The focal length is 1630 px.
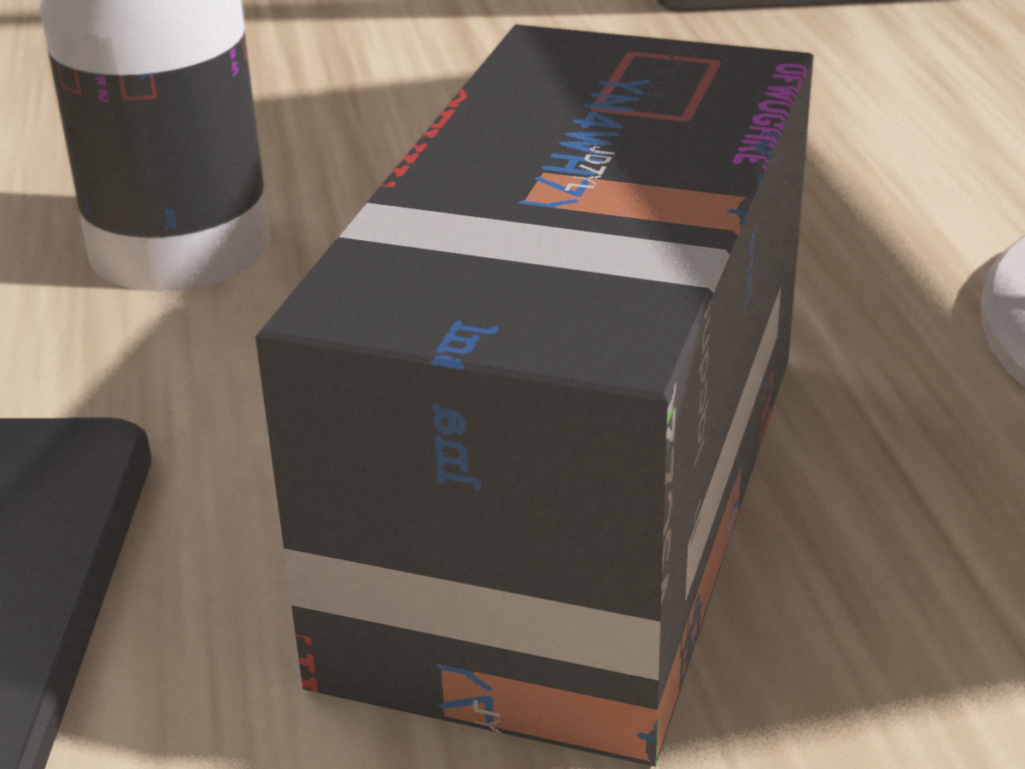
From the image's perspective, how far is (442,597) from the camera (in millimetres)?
263

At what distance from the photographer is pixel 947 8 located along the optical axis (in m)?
0.542

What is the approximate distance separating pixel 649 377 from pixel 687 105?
9.2cm

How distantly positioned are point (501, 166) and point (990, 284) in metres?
0.147

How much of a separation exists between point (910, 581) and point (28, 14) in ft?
1.263

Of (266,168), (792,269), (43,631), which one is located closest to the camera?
(43,631)

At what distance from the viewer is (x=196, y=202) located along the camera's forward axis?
391 mm

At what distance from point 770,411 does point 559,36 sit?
0.298 ft

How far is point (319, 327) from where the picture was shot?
0.245m

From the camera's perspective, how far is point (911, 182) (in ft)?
1.444

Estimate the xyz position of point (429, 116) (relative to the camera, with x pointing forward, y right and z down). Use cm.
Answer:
(48.3, -2.5, -7.9)

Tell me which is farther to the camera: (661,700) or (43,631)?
(43,631)

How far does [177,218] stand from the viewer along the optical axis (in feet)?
1.285

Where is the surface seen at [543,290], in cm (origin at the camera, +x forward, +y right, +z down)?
(25.2, 0.5, -1.5)

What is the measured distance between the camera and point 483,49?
52.4 cm

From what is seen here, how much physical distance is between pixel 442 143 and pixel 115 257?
135 mm

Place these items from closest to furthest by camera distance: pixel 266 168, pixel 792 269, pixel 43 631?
pixel 43 631
pixel 792 269
pixel 266 168

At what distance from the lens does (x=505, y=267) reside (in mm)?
259

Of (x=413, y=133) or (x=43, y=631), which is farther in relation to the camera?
(x=413, y=133)

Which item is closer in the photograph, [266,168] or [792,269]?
[792,269]

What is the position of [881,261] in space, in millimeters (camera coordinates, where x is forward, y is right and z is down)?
(405, 92, -30)

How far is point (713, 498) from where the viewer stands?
0.939 ft

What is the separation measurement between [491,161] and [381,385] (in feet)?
0.210
